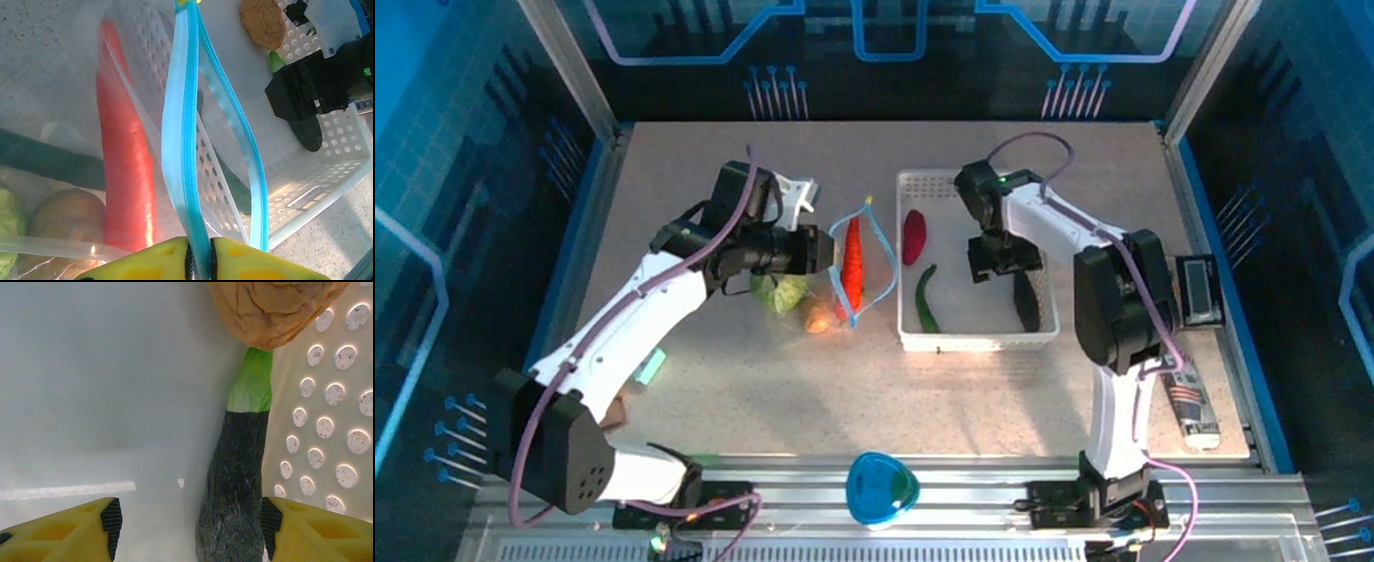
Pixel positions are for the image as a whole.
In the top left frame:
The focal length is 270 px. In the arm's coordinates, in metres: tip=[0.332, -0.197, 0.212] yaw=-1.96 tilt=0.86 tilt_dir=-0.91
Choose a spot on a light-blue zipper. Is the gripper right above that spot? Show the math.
Light-blue zipper: at (184, 125)
Going straight down, the gripper lands at: (201, 251)
Gap right in the picture: about -0.011 m
Gap up in the picture: about 0.042 m
Picture right, in the arm's axes = (cos(yaw), sin(yaw)) = (cos(-1.96), sin(-1.96)) = (-0.379, -0.925)
Picture up, in the arm's axes = (-sin(yaw), cos(yaw)) = (0.925, -0.379)
Move = gap right * picture right + gap up * picture up = -0.011 * (-0.379, -0.925) + 0.042 * (0.925, -0.379) = (0.043, -0.006) m
Target = tip + move = (0.332, -0.197) + (0.043, -0.006) = (0.375, -0.203) m
Distance to move = sqrt(0.043^2 + (-0.006)^2) = 0.043 m
Lined up (within 0.02 m)? 0.043 >= 0.02, so no
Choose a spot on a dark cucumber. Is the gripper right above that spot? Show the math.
Dark cucumber: at (32, 156)
Going straight down, the gripper lands at: (201, 251)
Gap right in the picture: about -0.066 m
Gap up in the picture: about 0.065 m
Picture right, in the arm's axes = (cos(yaw), sin(yaw)) = (cos(-1.96), sin(-1.96)) = (-0.379, -0.925)
Picture up, in the arm's axes = (-sin(yaw), cos(yaw)) = (0.925, -0.379)
Move = gap right * picture right + gap up * picture up = -0.066 * (-0.379, -0.925) + 0.065 * (0.925, -0.379) = (0.085, 0.036) m
Target = tip + move = (0.332, -0.197) + (0.085, 0.036) = (0.417, -0.161) m
Distance to move = sqrt(0.085^2 + 0.036^2) = 0.092 m
Lined up (within 0.02 m)? 0.092 >= 0.02, so no
